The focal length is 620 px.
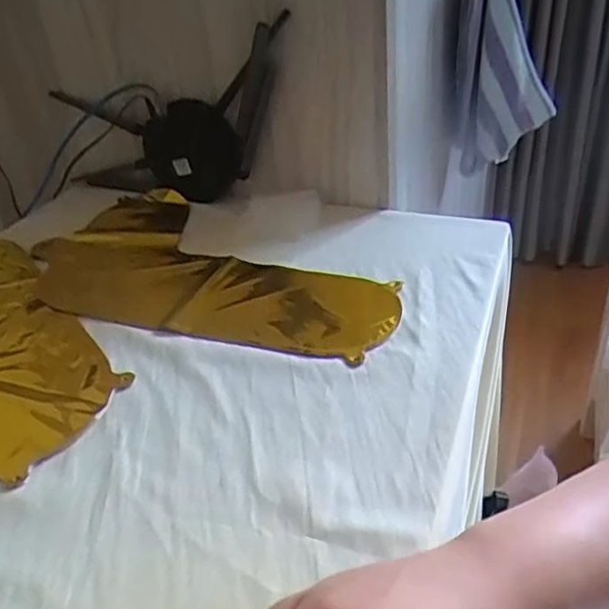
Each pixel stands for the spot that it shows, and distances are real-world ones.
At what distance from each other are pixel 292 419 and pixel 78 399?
16.6 centimetres

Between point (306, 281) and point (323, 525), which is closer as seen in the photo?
point (323, 525)

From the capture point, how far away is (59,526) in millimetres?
379

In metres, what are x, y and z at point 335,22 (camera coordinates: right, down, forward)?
(0.029, -0.261, 0.580)

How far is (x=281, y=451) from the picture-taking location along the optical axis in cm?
41.3

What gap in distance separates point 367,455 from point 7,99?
687 mm

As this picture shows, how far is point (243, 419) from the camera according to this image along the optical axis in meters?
0.44

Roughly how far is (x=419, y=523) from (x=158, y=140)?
1.781ft

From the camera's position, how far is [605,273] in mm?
2007

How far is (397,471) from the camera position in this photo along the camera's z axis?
39.2 centimetres

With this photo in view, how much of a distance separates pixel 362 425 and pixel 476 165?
2.399 ft

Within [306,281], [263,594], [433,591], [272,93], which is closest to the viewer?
[433,591]

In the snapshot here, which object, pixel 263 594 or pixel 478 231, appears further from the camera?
pixel 478 231

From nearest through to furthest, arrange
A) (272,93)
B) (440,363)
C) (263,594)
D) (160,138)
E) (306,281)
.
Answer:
(263,594) < (440,363) < (306,281) < (272,93) < (160,138)

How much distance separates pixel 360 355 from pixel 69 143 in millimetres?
508

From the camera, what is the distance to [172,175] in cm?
74.3

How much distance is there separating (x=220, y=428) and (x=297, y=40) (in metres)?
0.39

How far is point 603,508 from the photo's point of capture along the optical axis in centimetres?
33.0

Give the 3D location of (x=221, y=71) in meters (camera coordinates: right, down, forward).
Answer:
(-0.088, -0.247, 0.663)

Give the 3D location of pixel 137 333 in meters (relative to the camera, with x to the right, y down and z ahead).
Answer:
(-0.142, 0.025, 0.530)

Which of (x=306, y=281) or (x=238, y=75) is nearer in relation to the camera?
(x=306, y=281)

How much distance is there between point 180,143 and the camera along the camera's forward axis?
71.7 cm

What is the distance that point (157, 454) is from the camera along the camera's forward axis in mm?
419
